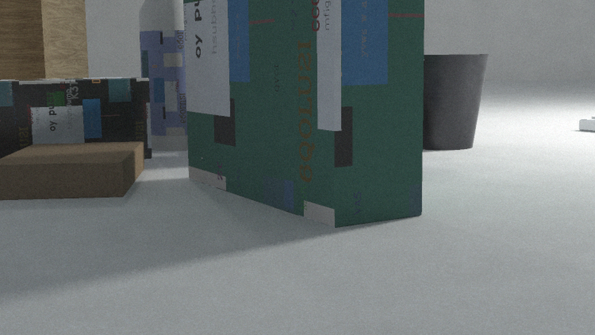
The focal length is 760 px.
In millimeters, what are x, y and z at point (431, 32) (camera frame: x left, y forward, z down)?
(-492, 2824, -498)

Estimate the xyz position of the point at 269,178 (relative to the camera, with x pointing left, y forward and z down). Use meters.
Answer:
(0.017, 0.458, 0.006)

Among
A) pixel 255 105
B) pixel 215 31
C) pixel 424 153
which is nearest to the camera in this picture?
pixel 255 105

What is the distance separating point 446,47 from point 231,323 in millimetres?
2674

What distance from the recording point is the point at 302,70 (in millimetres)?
414

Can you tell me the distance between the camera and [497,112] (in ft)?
3.980

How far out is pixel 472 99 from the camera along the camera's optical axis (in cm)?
72.2

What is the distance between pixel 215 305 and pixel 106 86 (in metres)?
0.428

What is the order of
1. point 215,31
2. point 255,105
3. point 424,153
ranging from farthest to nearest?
point 424,153 > point 215,31 > point 255,105

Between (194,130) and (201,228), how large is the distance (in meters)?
0.162

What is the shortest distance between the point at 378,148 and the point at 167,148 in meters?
0.381

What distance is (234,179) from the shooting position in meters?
0.500

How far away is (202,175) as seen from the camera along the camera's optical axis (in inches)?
21.49

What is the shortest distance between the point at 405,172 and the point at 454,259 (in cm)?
9.1

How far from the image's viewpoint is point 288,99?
16.94 inches

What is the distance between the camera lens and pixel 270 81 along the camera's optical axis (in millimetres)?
446

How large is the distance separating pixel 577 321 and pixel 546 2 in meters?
2.685

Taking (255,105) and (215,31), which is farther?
(215,31)

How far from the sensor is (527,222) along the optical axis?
40.9 centimetres

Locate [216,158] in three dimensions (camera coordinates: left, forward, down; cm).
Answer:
(5.6, 52.3, -0.6)

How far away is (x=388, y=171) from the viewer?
41.3 centimetres

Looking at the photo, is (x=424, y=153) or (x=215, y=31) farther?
(x=424, y=153)
